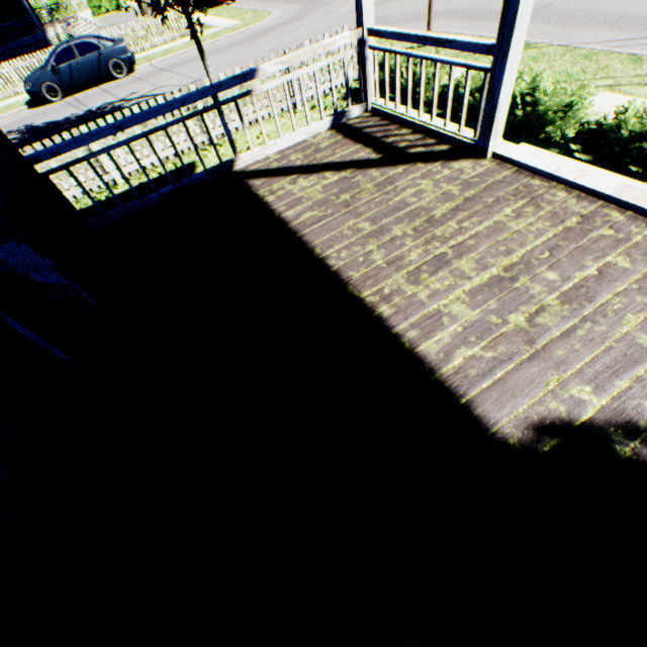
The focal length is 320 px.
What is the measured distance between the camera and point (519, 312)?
261 centimetres

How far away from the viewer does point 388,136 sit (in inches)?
191

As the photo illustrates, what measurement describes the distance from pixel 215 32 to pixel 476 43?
20546 millimetres

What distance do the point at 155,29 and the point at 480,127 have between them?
22937 millimetres

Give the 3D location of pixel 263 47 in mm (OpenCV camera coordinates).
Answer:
(-2618, -12032, 14078)

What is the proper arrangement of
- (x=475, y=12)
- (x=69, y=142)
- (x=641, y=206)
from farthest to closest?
1. (x=475, y=12)
2. (x=69, y=142)
3. (x=641, y=206)

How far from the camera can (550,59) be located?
771cm

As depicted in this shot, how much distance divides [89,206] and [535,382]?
9.17 metres

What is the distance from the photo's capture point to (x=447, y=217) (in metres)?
3.48

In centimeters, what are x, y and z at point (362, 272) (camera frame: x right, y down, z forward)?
(39, -51, 320)

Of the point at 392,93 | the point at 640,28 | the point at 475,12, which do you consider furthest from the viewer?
the point at 475,12

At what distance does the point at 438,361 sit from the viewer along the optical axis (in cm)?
247

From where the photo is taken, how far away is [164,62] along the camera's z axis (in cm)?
1592

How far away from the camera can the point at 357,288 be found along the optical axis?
10.1ft

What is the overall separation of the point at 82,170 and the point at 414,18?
13.2 m

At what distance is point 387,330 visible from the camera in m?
2.73

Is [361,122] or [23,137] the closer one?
[361,122]

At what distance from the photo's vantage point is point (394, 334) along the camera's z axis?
2695 millimetres

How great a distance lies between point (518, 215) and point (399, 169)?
1.64 meters

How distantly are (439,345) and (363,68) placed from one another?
4.93m

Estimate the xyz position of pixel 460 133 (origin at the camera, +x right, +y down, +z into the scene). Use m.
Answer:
(1.81, -2.50, 4.27)

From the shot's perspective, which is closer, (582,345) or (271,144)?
(582,345)

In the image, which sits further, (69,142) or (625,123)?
(625,123)
